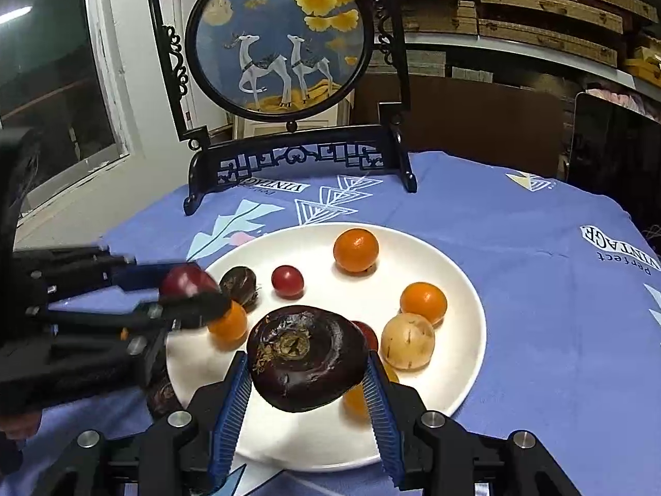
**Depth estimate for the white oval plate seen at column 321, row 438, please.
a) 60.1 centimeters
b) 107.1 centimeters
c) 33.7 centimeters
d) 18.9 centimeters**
d

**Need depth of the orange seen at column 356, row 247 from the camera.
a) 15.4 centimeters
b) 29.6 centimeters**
b

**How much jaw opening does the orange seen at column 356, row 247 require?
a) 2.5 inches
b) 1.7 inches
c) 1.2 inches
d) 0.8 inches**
b

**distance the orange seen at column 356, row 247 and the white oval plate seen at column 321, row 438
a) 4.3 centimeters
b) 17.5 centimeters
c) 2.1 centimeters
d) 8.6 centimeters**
b

